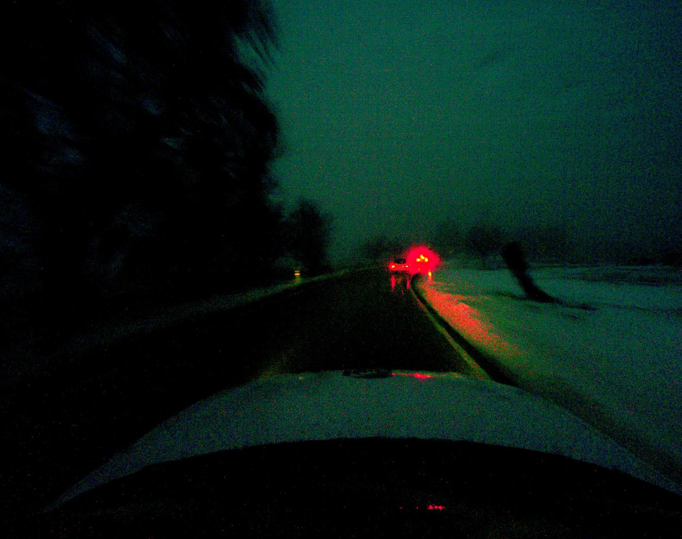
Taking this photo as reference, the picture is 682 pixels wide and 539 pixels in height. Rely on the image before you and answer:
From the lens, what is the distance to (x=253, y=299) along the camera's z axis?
1157 cm

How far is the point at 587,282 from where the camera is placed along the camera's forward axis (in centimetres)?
1424

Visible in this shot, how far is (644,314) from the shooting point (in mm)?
6895

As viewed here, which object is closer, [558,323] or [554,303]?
[558,323]

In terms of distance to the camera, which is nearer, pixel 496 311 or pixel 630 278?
pixel 496 311

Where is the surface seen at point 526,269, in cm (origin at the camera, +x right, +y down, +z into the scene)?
(625, -1, 964)

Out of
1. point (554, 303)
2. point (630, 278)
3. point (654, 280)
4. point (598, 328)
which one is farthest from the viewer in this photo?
point (630, 278)

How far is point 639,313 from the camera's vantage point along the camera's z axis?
713cm

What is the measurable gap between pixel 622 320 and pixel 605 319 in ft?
1.01

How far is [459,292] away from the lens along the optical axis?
1088cm

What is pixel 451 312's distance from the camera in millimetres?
7803

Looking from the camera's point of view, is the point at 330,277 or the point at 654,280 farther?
the point at 330,277

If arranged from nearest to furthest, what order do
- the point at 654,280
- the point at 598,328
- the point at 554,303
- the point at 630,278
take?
the point at 598,328
the point at 554,303
the point at 654,280
the point at 630,278

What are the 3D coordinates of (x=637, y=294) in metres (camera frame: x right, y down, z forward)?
(10.46, 0.87, 9.90)

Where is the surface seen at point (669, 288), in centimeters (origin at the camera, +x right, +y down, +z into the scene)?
(1343, 76, 1138)

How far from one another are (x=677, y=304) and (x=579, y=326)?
490 cm

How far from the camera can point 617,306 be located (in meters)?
7.87

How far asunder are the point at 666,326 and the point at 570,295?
14.4 feet

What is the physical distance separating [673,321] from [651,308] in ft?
6.34

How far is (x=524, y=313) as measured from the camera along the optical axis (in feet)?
23.6

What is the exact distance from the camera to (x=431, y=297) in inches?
426

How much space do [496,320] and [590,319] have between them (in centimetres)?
252

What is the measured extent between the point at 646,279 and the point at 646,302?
8.42 m
